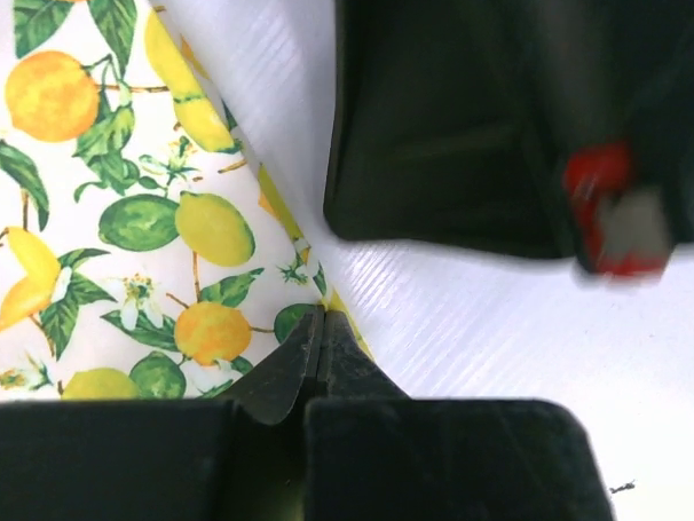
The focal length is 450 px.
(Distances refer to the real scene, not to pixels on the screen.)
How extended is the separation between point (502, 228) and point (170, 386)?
11.8 centimetres

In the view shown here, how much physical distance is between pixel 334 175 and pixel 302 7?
0.158ft

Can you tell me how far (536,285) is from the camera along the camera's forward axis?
0.16 meters

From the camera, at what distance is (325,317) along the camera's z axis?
13.3 centimetres

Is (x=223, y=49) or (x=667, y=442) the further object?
(x=667, y=442)

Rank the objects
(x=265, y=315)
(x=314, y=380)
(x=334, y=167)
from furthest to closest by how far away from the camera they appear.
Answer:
(x=265, y=315) > (x=334, y=167) > (x=314, y=380)

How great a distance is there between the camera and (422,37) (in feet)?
0.25

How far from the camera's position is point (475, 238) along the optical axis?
0.286ft

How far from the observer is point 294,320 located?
0.481ft

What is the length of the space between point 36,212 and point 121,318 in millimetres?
39

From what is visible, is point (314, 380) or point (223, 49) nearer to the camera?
point (314, 380)

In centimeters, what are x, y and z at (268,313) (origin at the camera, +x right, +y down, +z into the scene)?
(-2.5, 1.7, 14.5)

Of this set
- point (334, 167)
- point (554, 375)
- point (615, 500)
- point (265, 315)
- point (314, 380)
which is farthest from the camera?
point (615, 500)

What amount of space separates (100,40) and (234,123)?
0.131 feet

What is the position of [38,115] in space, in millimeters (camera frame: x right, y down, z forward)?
(-83, -39, 120)

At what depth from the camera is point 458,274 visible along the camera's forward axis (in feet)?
0.50

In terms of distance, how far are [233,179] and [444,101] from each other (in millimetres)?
76

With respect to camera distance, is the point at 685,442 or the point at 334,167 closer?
the point at 334,167

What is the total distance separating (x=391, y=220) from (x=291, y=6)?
66 millimetres

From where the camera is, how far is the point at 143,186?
130 mm

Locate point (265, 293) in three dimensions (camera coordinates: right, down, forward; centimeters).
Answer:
(-2.6, 1.1, 14.3)

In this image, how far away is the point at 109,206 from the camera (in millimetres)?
129

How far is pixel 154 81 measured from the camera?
0.12 metres
